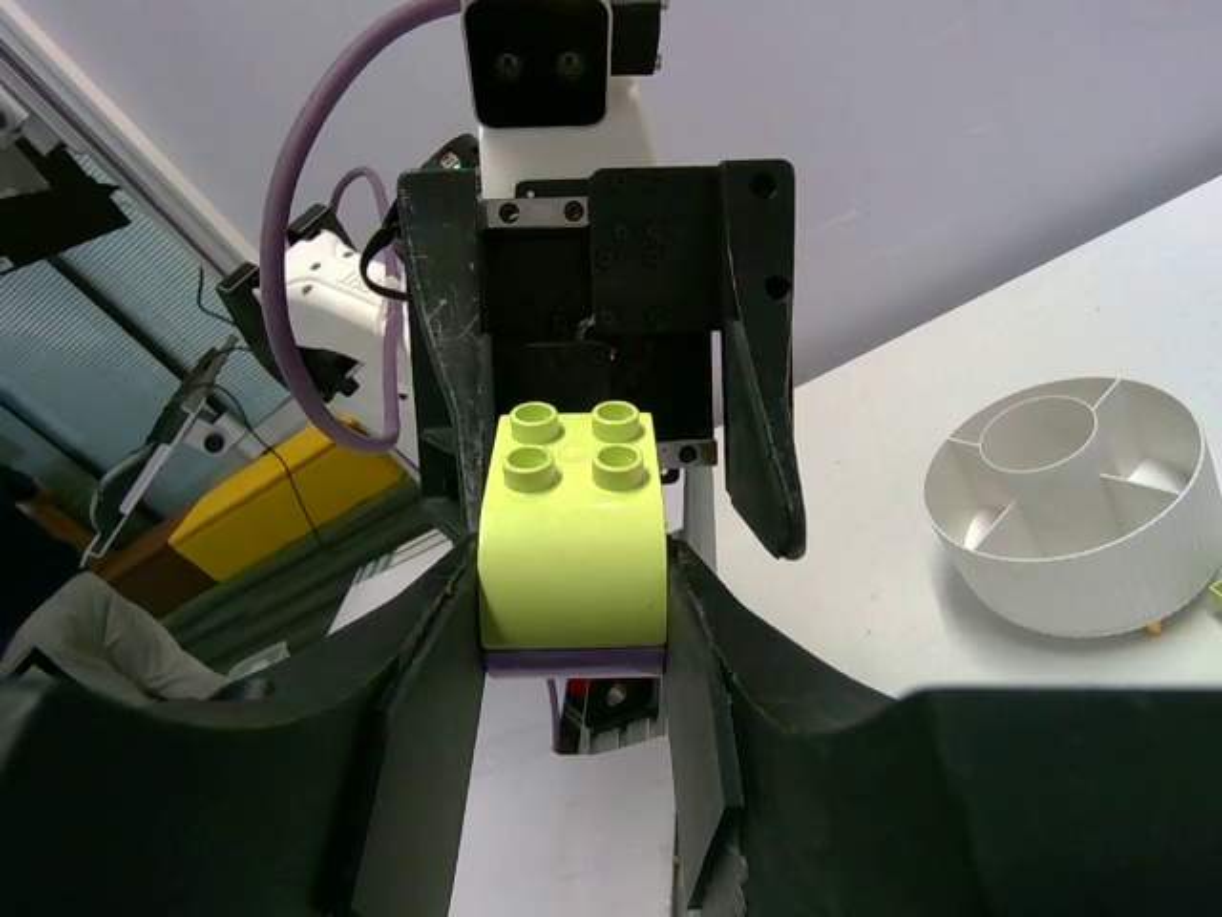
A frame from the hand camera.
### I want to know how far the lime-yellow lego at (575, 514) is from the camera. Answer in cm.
12.8 cm

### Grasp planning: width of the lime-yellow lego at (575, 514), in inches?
1.2 in

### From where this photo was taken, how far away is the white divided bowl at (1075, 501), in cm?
41.1 cm

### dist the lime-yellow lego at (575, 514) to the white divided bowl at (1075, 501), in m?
0.387 m

